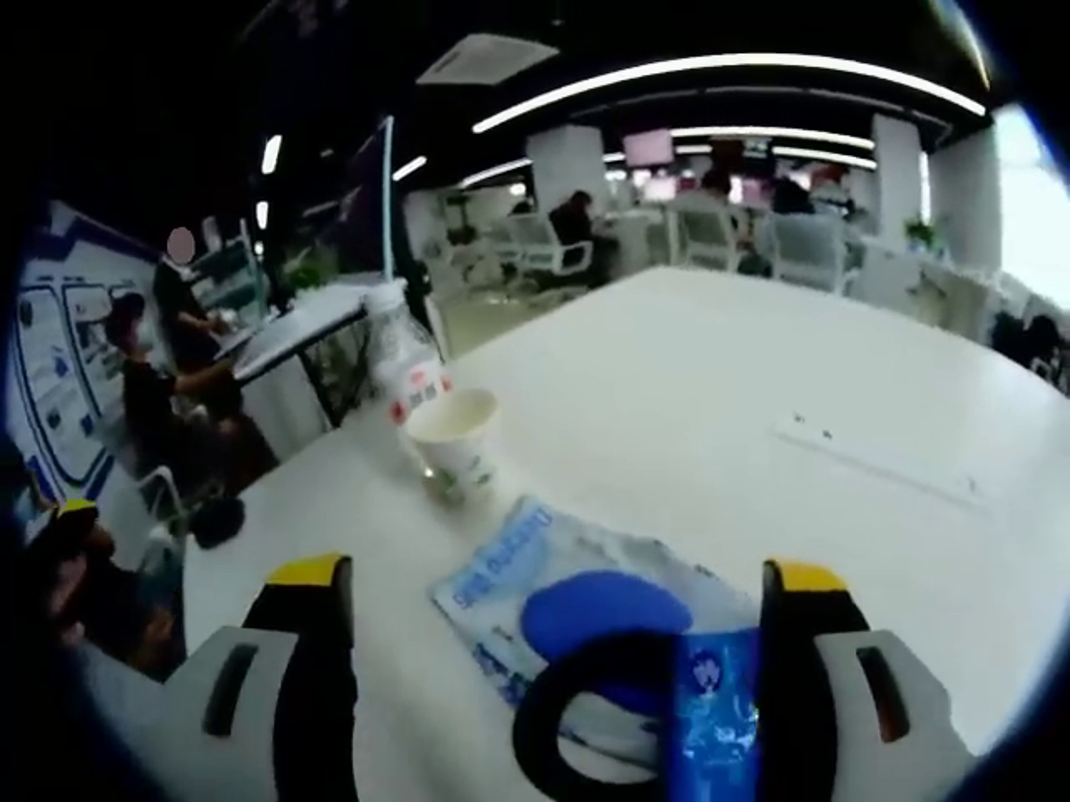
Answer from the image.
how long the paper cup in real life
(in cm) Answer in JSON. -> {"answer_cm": 8.5}
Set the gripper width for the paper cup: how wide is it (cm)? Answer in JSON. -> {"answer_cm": 5.2}
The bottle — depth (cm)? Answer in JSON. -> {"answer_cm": 26.1}
